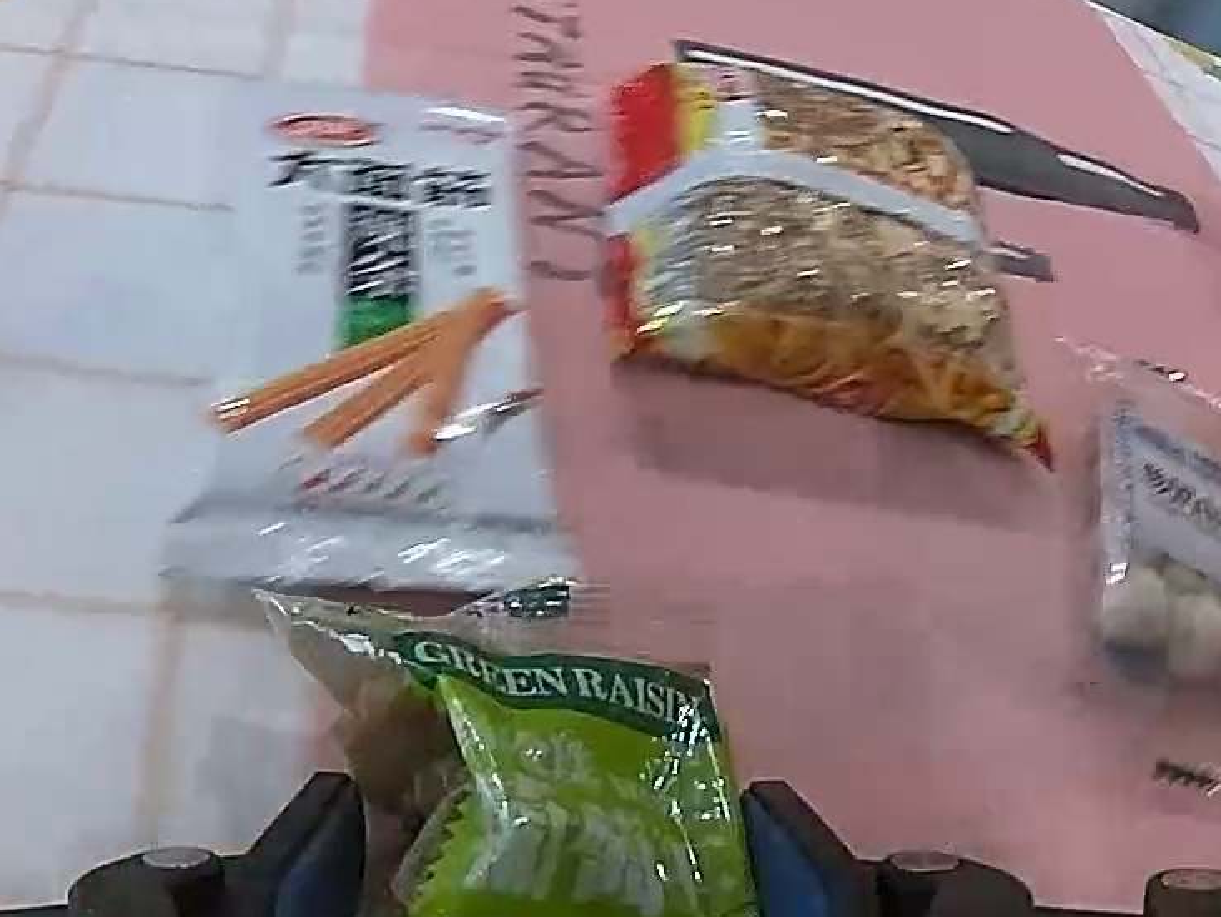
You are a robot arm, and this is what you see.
### The mixed-nut packet seen at column 792, row 227 width?
8.3 centimetres

